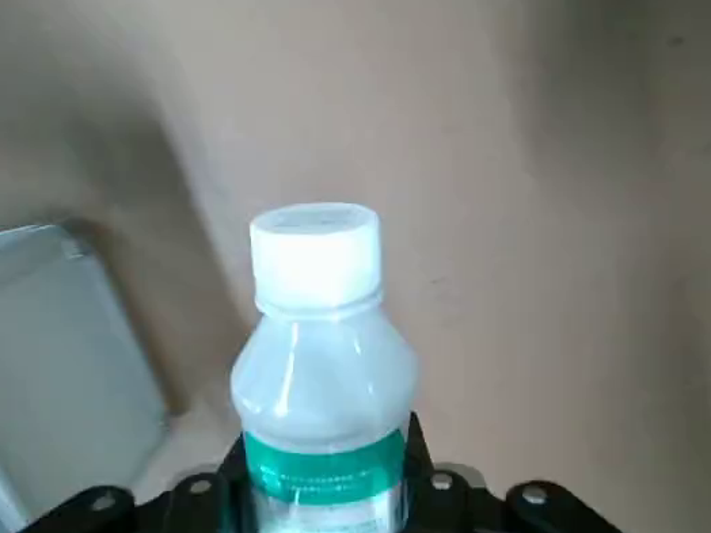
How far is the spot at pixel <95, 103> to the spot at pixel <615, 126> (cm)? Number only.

25.9

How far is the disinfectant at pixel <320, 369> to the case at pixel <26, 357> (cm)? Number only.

22.0

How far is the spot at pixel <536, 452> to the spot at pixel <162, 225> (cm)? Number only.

25.9

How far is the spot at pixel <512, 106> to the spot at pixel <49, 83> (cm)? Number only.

23.7

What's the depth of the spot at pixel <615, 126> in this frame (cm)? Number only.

23.3

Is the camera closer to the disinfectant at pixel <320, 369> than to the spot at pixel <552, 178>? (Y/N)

Y

